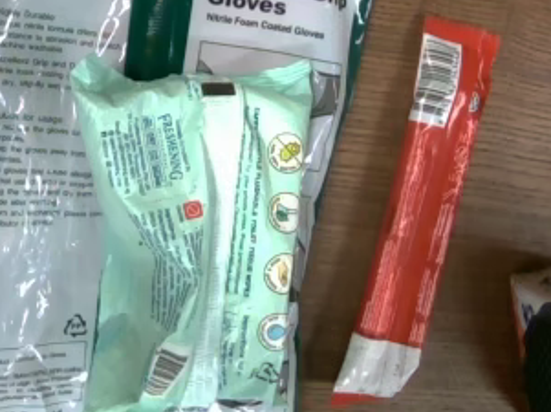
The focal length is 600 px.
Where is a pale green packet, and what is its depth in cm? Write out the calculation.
Location: (191, 136)
Edges: (192, 75), (193, 405)
Size in pixels = sqrt((193 - 192)^2 + (405 - 75)^2) = 330 px
True size ≈ 10.8 cm
Distance from the camera = focal length * true size / size in pixels = 600 * 10.8 / 330 = 19.6 cm
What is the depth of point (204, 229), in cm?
17.8
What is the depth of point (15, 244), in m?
0.196
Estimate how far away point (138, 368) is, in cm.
18.4
